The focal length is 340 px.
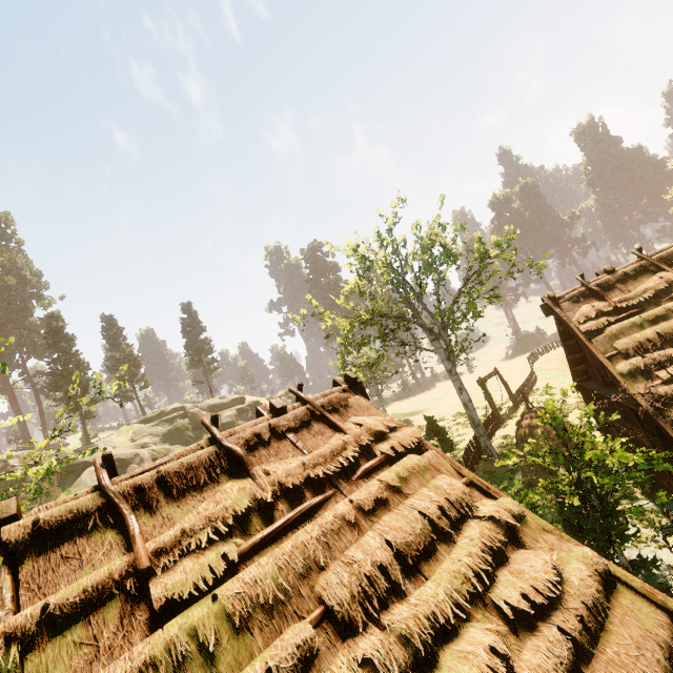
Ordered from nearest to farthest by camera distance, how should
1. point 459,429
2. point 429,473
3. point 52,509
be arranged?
point 52,509
point 429,473
point 459,429

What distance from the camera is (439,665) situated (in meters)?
3.57

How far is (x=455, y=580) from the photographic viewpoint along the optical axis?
14.0 feet

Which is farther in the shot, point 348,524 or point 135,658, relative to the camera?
point 348,524

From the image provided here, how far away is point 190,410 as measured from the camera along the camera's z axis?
4131 centimetres

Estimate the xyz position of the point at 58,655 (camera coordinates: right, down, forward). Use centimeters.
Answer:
(-282, 323, 341)

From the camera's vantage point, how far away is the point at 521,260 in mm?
79875

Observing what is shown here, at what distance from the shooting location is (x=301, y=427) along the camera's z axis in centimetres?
674

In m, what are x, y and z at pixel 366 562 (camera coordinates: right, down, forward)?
(0.39, 2.91, 4.34)

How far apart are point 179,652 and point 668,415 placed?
1122 cm

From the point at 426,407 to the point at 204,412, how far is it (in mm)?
30793

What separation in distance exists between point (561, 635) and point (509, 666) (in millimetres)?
725

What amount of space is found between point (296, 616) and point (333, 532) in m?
1.06

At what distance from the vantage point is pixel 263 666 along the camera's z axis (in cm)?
336

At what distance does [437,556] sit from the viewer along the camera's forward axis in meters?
4.70

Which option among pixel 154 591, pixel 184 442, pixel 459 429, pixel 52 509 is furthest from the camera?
pixel 184 442

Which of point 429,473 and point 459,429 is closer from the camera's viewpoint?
point 429,473

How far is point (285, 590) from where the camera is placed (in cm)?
402

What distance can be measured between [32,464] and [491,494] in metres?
40.4

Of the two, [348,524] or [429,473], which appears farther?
[429,473]

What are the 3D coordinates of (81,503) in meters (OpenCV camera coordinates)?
(-3.52, 2.30, 4.64)

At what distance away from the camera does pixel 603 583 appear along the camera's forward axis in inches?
180

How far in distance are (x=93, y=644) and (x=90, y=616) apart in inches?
11.0
